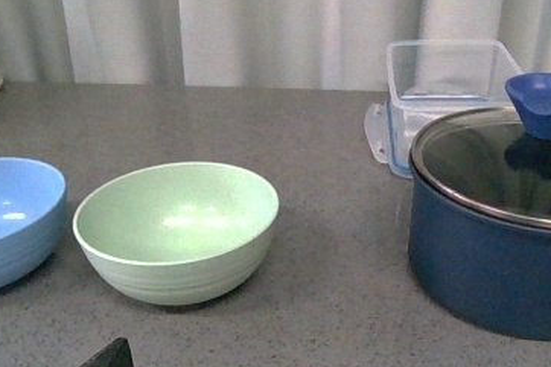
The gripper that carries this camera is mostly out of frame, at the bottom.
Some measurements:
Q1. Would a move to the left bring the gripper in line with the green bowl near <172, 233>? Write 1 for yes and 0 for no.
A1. 1

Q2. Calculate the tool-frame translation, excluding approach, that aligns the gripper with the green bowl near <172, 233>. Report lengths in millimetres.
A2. left by 121 mm / down by 170 mm

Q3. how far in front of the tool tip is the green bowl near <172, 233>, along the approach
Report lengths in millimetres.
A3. 315 mm

